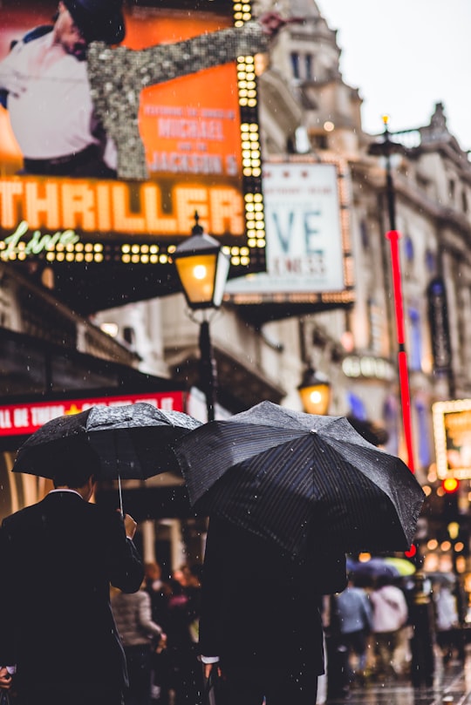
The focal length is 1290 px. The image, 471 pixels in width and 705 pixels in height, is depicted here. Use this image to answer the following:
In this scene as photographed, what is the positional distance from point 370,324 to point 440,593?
37.4m

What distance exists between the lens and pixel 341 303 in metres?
26.0

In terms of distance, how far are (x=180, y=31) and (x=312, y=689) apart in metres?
11.8

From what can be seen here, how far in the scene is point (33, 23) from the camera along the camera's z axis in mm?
15438

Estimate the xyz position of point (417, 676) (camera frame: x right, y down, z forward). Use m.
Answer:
(2.26, 4.04, 16.05)

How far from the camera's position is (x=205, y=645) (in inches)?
239

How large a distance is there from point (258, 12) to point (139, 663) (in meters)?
30.1

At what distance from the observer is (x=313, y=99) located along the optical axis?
6344 cm

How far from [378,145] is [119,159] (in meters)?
6.82

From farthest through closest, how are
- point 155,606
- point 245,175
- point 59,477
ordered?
1. point 245,175
2. point 155,606
3. point 59,477

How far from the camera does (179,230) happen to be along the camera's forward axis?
15.7m

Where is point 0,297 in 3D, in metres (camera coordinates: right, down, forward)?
(-2.83, -0.66, 15.50)

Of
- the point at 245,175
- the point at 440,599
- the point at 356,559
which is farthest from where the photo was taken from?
the point at 356,559

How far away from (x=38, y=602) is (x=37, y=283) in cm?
1118

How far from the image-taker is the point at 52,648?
5.24 meters

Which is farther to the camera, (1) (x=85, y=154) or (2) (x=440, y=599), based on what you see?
(2) (x=440, y=599)

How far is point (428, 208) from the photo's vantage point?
231ft

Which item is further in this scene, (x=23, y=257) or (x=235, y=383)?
(x=235, y=383)

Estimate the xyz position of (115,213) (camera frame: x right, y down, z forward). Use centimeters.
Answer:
(-144, -166, 1543)

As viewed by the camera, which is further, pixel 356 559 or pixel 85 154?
pixel 356 559

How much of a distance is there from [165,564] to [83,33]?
15803 millimetres

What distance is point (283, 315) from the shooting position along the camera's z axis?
2952 centimetres

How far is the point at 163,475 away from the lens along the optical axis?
49.5 feet
